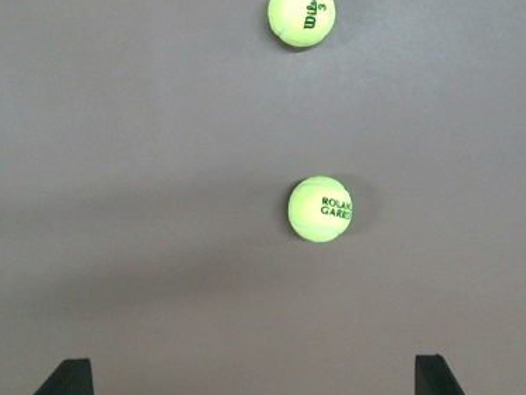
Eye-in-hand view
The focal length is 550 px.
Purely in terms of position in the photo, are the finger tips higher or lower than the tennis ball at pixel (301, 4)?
Lower.
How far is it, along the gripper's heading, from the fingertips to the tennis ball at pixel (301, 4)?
Roughly 39 cm.
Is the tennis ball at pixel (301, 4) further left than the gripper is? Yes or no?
No.
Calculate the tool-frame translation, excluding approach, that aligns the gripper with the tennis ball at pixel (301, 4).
Right: 3 cm, then up: 17 cm.
